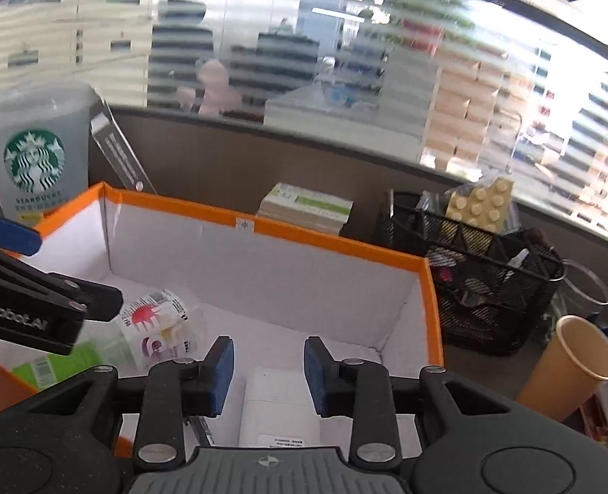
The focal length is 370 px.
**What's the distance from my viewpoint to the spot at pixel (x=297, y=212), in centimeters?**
39.5 centimetres

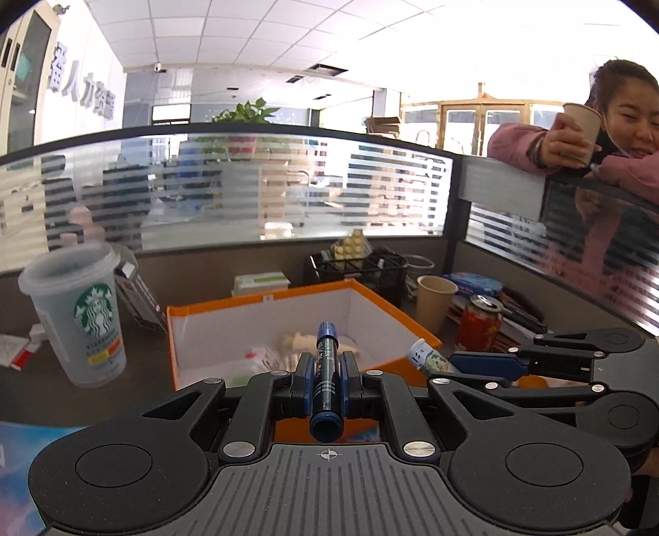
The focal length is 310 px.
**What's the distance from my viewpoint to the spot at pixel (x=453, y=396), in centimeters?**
8.1 centimetres

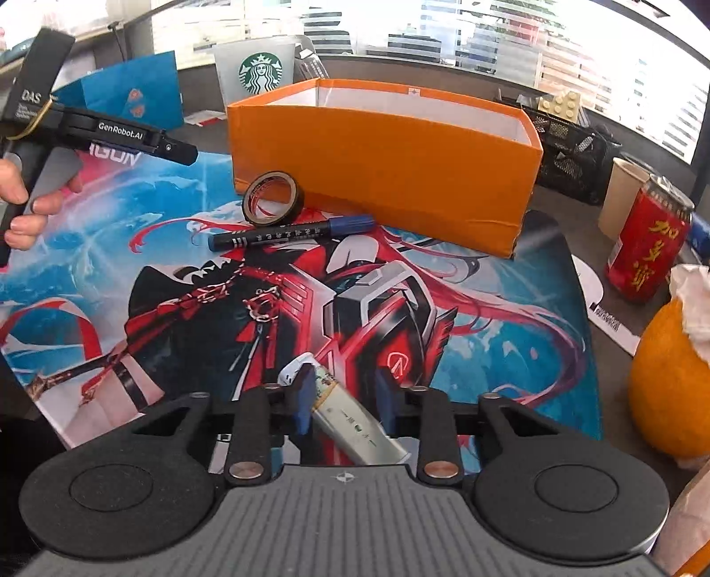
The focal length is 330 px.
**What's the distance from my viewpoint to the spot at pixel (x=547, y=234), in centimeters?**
30.0 centimetres

